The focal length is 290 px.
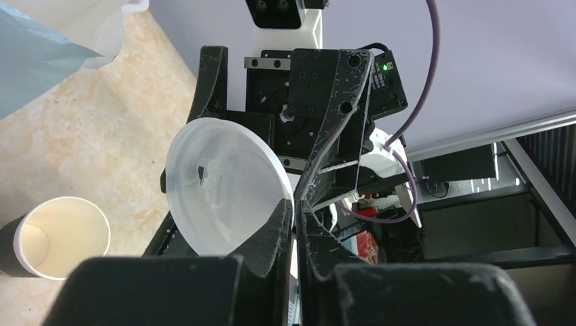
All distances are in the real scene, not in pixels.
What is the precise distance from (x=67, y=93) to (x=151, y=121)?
0.155 metres

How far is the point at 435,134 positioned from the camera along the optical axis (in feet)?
2.743

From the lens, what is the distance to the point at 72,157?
1.434 ft

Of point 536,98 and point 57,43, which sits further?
point 536,98

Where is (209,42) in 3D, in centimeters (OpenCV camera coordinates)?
(-21.3, -30.9, 74.8)

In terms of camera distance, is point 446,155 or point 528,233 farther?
point 528,233

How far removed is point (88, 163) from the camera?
1.499 ft

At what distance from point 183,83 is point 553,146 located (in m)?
4.874

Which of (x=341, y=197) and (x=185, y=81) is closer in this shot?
(x=341, y=197)

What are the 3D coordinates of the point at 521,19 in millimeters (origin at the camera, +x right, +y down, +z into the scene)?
(495, -312, 629)

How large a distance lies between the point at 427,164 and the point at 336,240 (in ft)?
3.322

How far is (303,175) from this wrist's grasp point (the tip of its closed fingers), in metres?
0.023

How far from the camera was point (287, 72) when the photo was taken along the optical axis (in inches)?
9.41

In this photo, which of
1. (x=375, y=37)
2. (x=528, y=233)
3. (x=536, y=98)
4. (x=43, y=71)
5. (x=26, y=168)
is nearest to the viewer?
(x=43, y=71)

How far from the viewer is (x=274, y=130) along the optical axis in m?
0.250

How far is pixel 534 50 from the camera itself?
0.666 meters

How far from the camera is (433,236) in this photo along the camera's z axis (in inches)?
177.19

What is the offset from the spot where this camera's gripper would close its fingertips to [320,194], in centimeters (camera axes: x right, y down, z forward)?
(1.9, 0.1, 4.5)

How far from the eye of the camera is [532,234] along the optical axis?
409.1cm

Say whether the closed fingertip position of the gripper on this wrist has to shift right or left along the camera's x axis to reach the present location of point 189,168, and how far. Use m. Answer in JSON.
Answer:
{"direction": "left", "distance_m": 0.067}

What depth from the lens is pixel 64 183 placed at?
1.375 feet

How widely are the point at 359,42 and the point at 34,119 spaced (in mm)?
638

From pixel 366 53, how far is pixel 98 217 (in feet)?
1.138

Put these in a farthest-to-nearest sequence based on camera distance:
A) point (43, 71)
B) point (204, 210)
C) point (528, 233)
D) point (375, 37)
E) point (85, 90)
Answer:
1. point (528, 233)
2. point (375, 37)
3. point (85, 90)
4. point (43, 71)
5. point (204, 210)

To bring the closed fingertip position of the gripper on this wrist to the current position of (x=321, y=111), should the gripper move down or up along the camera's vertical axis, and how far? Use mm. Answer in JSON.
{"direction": "up", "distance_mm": 59}

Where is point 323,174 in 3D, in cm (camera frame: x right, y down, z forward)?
(2.0, 0.7, 19.0)

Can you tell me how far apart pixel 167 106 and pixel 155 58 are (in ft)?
0.370
